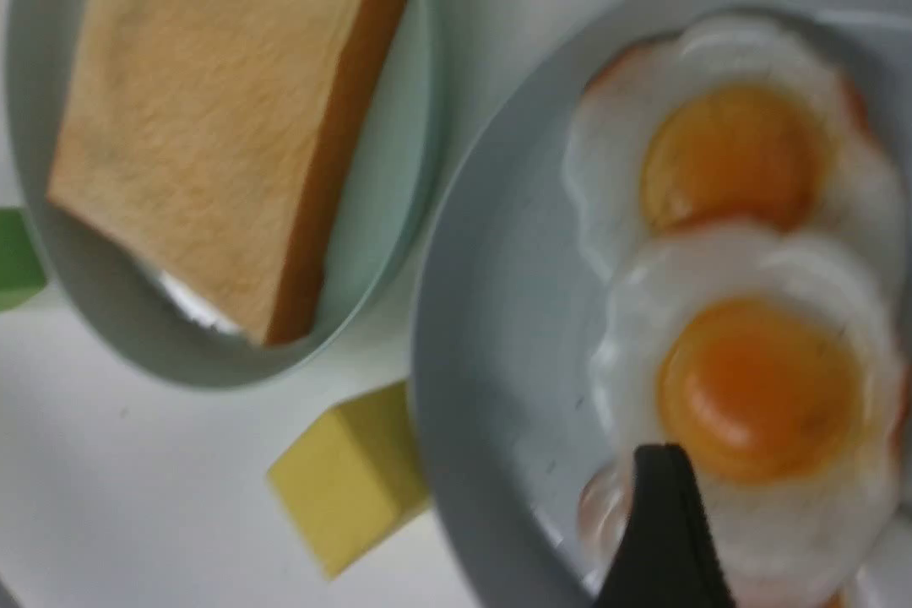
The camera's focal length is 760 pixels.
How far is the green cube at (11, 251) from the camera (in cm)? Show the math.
Physical size ~ 4.2 cm
Edges: (11, 207), (11, 308)
Size in the image = 308 - 207 = 101 px
Depth = focal length * physical size / size in the image = 760 * 4.2 / 101 = 31.6 cm
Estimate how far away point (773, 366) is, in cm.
16.4
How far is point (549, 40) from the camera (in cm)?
20.3
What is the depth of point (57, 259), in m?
0.282
